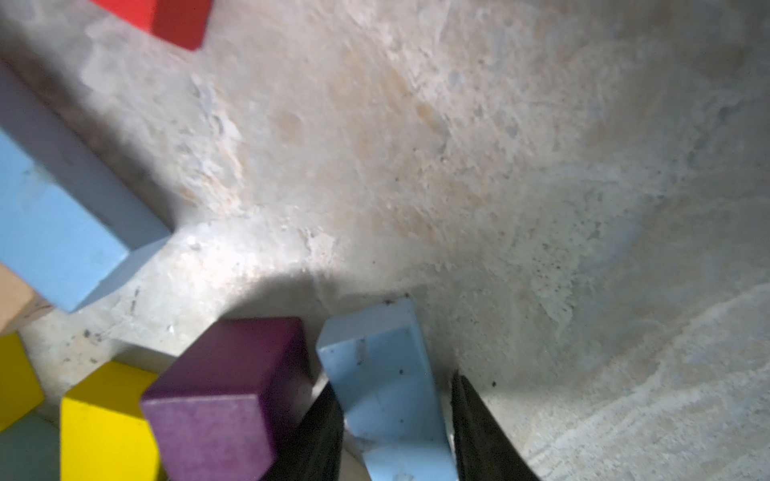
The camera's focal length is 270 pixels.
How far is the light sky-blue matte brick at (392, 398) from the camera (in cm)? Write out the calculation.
Actual size ≈ 2.8 cm
Edge pixels: (344, 412), (435, 387)
Apparent size = sqrt((435 - 344)^2 + (412 - 387)^2) = 94 px
Depth = focal length * actual size / apparent size = 270 * 2.8 / 94 = 8.0 cm
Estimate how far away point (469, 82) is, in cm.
7.1
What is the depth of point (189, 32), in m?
0.063
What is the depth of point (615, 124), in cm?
7.3
